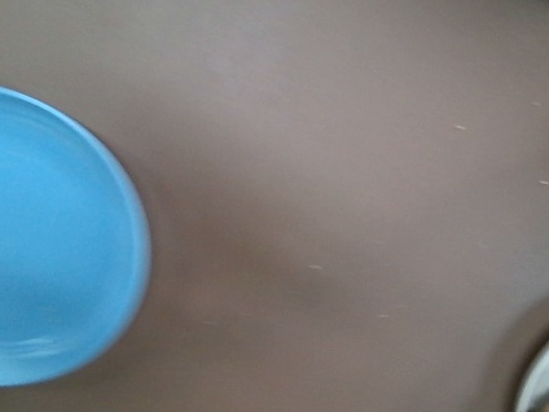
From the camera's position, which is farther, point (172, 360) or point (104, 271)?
point (172, 360)

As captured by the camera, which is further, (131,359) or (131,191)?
(131,359)

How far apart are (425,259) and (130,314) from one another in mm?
224

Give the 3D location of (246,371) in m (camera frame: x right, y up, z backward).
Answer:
(-0.022, -0.131, -0.392)

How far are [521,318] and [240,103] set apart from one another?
0.290 metres

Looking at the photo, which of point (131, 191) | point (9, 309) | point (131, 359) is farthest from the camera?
point (131, 359)

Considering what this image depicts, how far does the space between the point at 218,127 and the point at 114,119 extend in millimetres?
69

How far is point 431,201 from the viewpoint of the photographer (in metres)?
0.379

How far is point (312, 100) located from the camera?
1.164 feet

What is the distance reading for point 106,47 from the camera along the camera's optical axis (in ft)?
1.099

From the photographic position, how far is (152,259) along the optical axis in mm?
366

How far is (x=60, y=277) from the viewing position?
0.355 meters

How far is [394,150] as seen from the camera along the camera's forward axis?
0.368 meters

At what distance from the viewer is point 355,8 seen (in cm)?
34.6

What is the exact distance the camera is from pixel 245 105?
35.1cm

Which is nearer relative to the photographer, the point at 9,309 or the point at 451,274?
the point at 9,309

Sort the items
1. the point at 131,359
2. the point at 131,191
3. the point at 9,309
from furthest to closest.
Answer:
1. the point at 131,359
2. the point at 9,309
3. the point at 131,191

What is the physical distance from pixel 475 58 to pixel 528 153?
0.278 ft

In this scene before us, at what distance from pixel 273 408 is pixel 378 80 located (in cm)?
26.8

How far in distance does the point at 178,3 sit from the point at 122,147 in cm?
10.1

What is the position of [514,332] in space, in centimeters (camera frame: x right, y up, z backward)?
(20.4, -10.7, -41.0)

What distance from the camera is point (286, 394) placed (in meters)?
0.400

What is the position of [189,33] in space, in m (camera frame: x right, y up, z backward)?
(-0.055, 0.113, -0.338)
